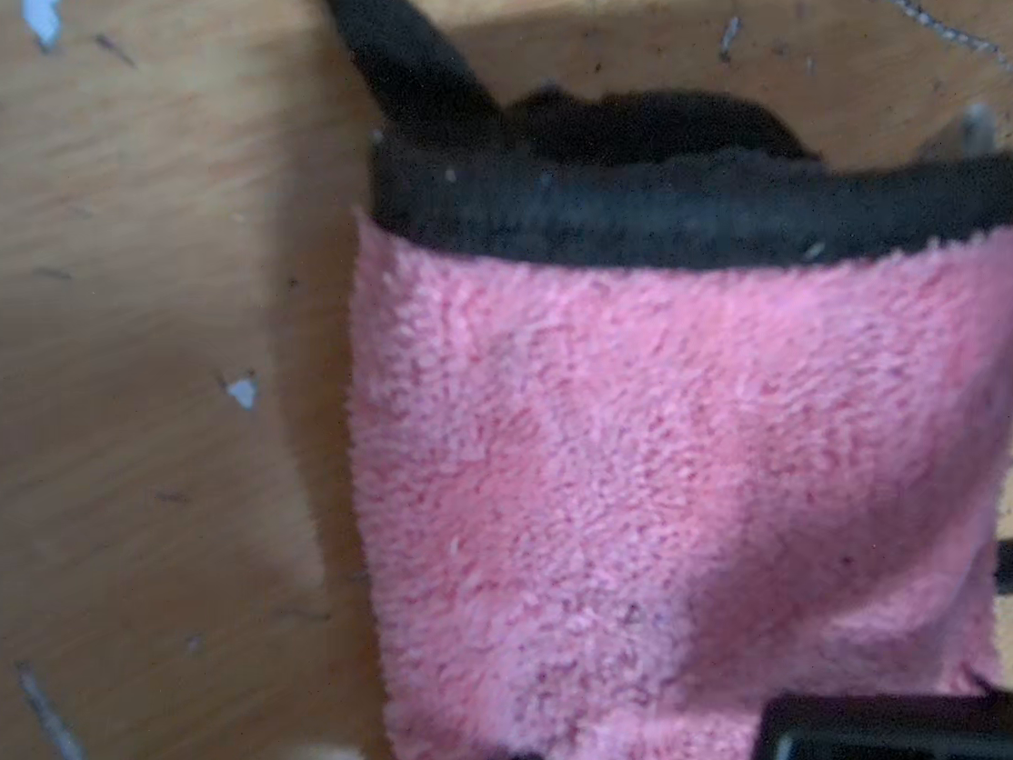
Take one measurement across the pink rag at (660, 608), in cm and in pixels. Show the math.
Physical size ≈ 9.5 cm
Edge pixels: (375, 605), (992, 612)
Size in the image = √((992 - 375)² + (612 - 605)²) = 617 px
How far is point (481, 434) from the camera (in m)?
0.077
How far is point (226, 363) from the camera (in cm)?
7.8
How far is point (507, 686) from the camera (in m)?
0.084
